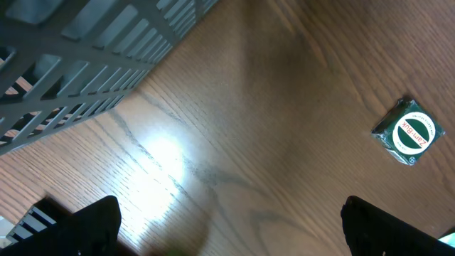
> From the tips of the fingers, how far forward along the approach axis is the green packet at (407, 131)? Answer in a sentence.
That'd be 19.8 centimeters.
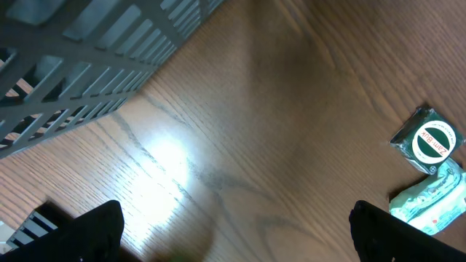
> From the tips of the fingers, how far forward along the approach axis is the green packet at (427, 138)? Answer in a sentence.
That'd be 19.3 centimeters.
